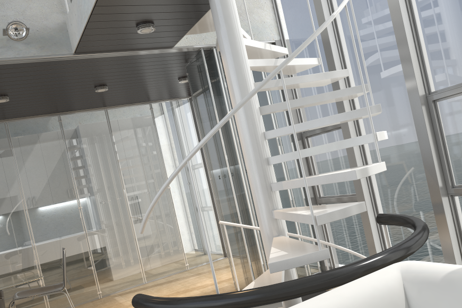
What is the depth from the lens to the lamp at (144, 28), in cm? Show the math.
Edge pixels: (137, 29), (155, 27)
Physical size parallel to the image plane: about 15.1 cm
Size in the image = sqrt((155 - 137)^2 + (29 - 27)^2) = 18 px
Focal length: about 470 px
Distance = focal length * physical size / size in the image = 470 * 15.1 / 18 = 394.3 cm
